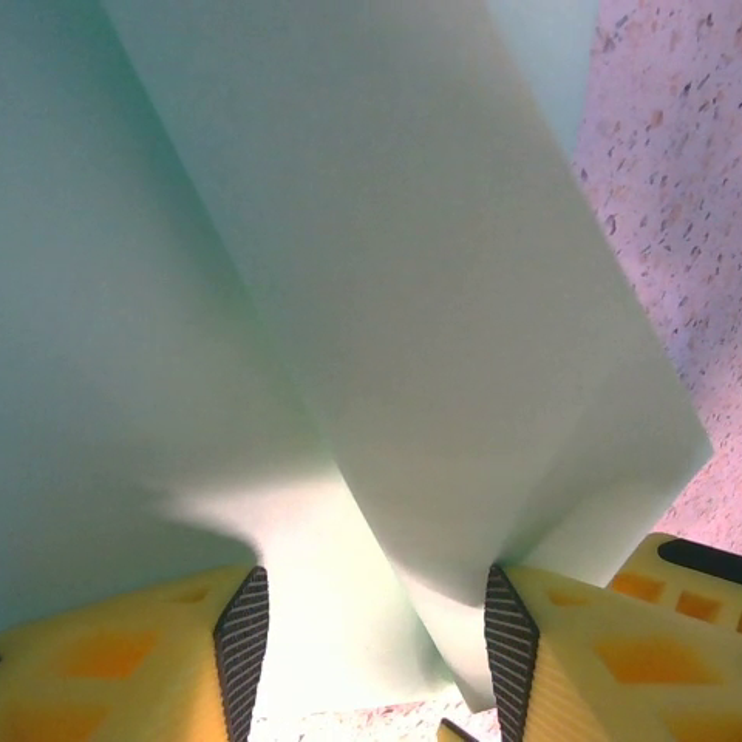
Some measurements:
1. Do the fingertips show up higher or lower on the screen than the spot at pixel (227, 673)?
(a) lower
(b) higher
(b) higher
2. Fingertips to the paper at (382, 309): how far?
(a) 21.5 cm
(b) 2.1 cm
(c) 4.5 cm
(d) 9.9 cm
(c) 4.5 cm
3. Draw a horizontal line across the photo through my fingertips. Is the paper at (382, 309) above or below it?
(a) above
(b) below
(a) above
